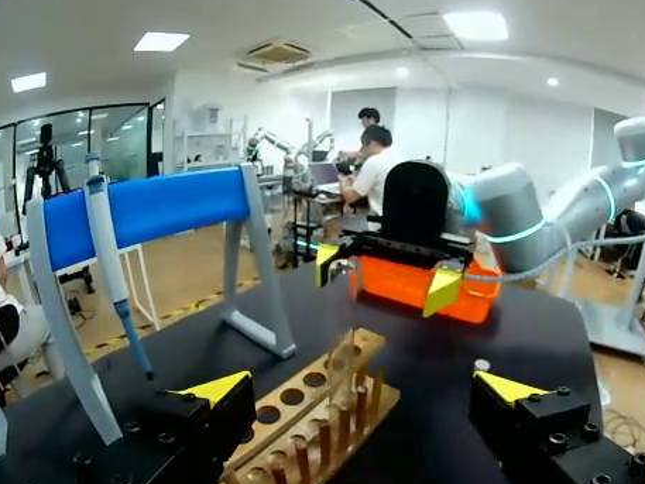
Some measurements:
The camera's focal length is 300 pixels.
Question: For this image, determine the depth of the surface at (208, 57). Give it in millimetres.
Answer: 3563 millimetres

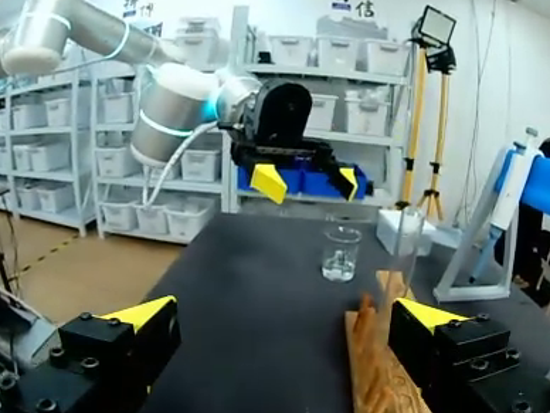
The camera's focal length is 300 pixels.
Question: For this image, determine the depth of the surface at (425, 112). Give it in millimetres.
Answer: 2182 millimetres

